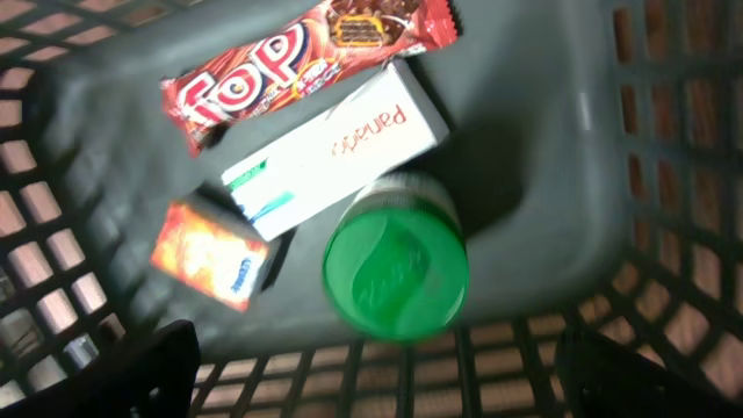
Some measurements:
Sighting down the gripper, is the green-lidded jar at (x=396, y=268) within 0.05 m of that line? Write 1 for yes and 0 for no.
1
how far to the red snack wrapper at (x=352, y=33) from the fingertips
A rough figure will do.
approximately 17 cm
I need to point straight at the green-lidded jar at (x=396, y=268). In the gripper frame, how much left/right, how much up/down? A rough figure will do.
right by 1 cm, then down by 2 cm
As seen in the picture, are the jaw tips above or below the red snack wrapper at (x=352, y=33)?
below
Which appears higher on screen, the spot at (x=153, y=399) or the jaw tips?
the jaw tips
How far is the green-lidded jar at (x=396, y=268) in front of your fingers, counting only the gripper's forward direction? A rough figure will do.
approximately 6 cm
